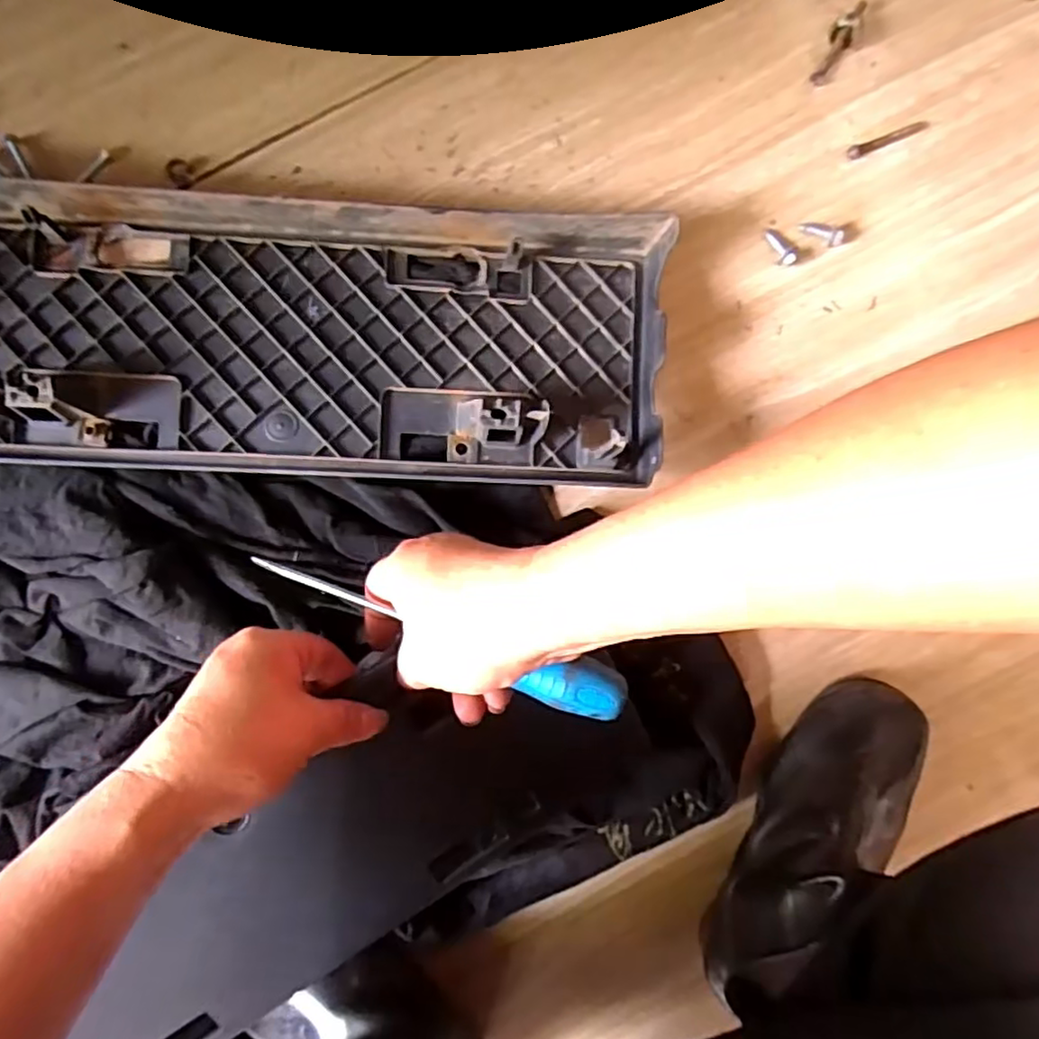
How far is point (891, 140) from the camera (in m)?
0.442
